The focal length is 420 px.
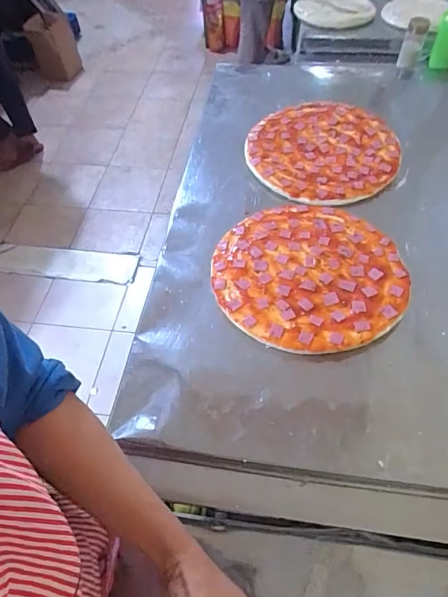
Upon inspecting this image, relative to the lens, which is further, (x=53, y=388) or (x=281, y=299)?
(x=281, y=299)

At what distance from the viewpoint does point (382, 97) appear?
105.4cm

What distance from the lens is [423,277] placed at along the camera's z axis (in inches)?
26.18

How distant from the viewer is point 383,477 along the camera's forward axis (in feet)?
1.52

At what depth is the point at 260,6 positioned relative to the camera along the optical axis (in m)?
2.06

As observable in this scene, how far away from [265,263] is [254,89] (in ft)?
1.80

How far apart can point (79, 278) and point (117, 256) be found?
17.3 cm

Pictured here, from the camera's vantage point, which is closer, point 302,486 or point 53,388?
point 53,388

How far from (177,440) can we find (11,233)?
1769 millimetres

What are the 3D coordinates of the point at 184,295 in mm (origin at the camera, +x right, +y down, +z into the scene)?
(-58, -5, 629)

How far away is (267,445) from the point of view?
490mm

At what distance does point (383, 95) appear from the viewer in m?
1.05

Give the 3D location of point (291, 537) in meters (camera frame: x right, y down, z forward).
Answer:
(0.079, 0.280, 0.497)

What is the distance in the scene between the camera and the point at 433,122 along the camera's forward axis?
1.10m

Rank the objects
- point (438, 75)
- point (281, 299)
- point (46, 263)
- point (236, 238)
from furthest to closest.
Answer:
1. point (46, 263)
2. point (438, 75)
3. point (236, 238)
4. point (281, 299)

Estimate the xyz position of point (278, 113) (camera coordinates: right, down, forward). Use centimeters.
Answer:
(11.2, -38.3, 87.4)

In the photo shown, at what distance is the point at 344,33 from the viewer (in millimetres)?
1102

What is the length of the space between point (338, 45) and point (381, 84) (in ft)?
0.57

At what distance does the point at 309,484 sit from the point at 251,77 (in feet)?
3.01

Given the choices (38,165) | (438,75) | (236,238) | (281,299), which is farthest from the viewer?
(38,165)

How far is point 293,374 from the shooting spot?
54.4cm

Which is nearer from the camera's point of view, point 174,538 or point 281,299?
point 174,538

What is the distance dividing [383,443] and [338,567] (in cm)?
14.6
